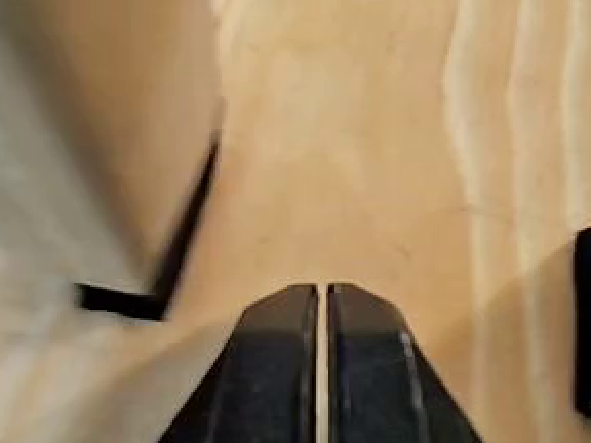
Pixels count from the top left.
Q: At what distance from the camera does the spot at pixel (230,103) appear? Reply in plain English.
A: Estimated at 0.122 m.
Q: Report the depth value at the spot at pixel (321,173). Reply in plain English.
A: About 0.119 m from the camera.
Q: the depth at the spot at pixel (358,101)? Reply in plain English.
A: It's 0.128 m away.
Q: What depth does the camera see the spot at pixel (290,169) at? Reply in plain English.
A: 0.118 m or so.
